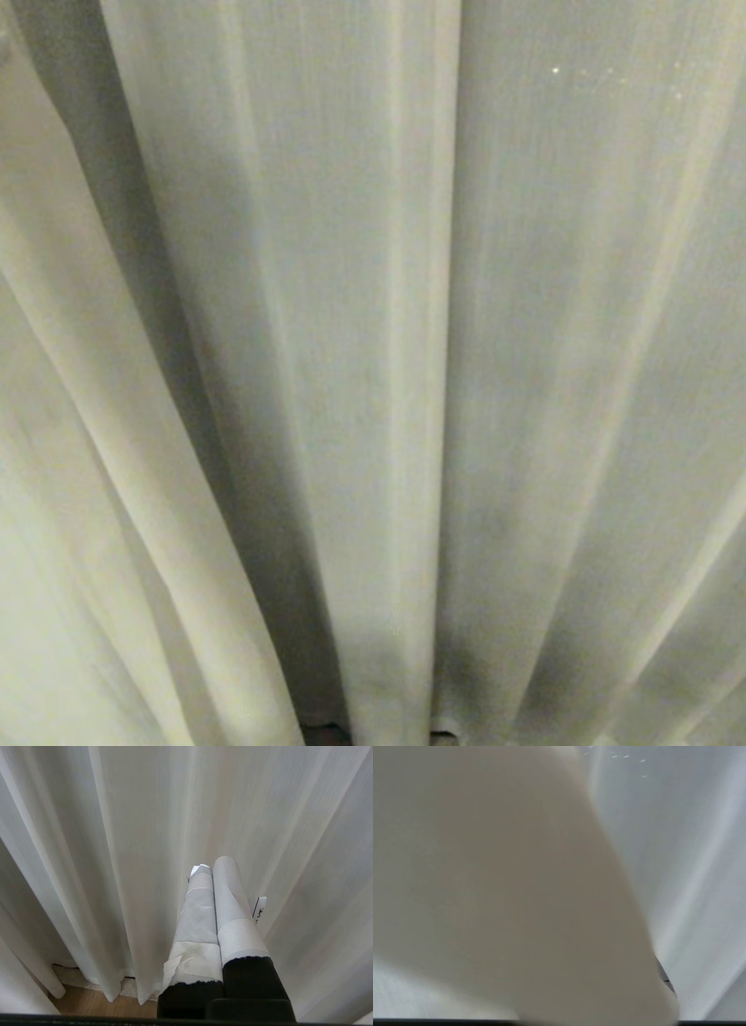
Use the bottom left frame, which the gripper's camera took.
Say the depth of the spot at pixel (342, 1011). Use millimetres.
658 millimetres
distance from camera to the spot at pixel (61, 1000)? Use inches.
39.0 inches
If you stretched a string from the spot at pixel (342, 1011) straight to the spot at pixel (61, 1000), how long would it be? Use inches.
38.2 inches
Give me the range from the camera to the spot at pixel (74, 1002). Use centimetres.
99.8 centimetres
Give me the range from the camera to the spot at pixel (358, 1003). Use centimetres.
61.0 centimetres
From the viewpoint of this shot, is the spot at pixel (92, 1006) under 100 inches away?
Yes
